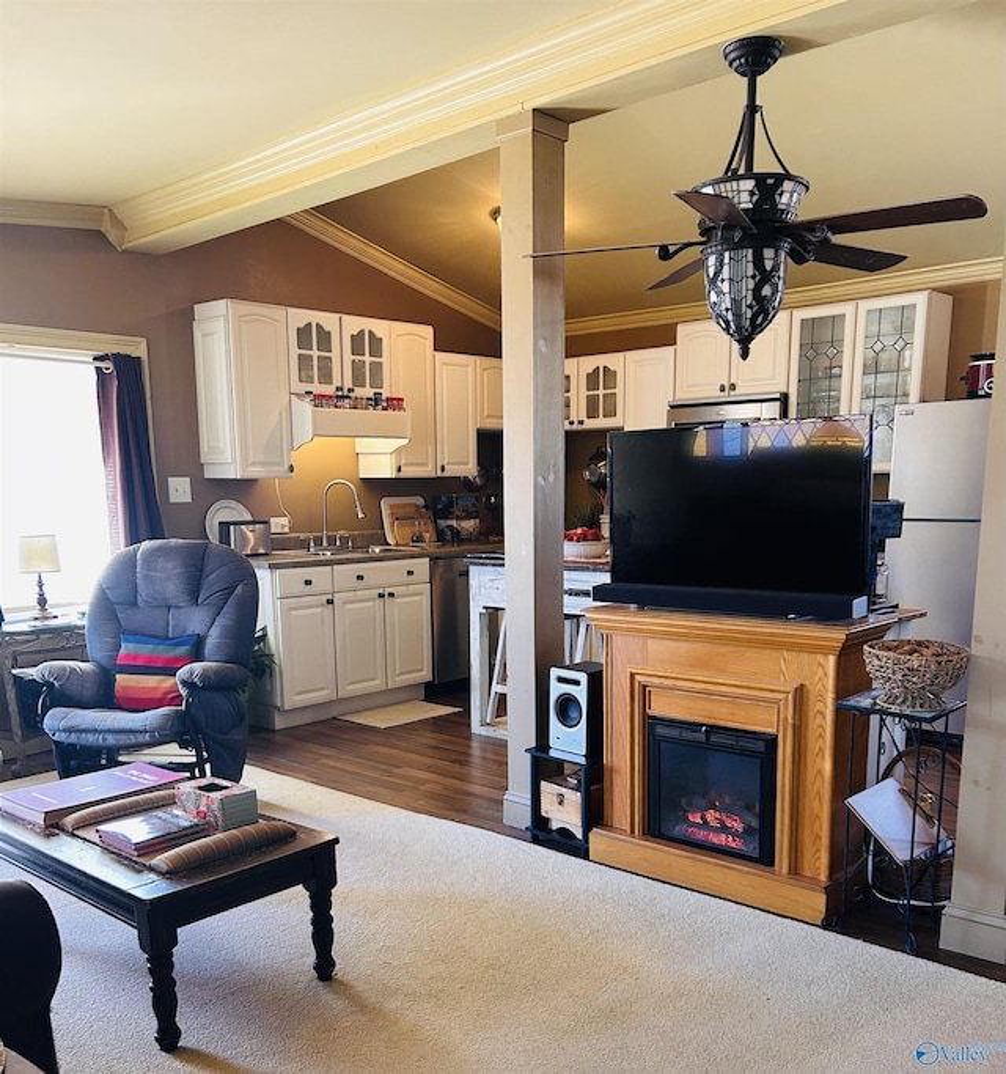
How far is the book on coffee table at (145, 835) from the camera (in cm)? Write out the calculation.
Edges: (102, 845), (198, 818)
Physical size ≈ 26.0 cm
Size in pixels = √((198 − 102)² + (845 − 818)²) = 100 px
Focal length ≈ 890 px
Depth = focal length × physical size / size in pixels = 890 × 26.0 / 100 = 231.4 cm
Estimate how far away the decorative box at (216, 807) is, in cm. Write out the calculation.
Edges: (175, 805), (258, 805)
Physical size ≈ 22.2 cm
Size in pixels = 258 − 175 = 83 px
Depth = focal length × physical size / size in pixels = 890 × 22.2 / 83 = 238.0 cm
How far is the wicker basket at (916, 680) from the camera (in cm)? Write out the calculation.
Edges: (862, 656), (970, 656)
Physical size ≈ 29.4 cm
Size in pixels = 970 − 862 = 108 px
Depth = focal length × physical size / size in pixels = 890 × 29.4 / 108 = 242.3 cm
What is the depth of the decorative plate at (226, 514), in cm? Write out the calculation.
Edges: (206, 535), (245, 507)
Physical size ≈ 28.5 cm
Size in pixels = √((245 − 206)² + (535 − 507)²) = 48 px
Depth = focal length × physical size / size in pixels = 890 × 28.5 / 48 = 528.4 cm
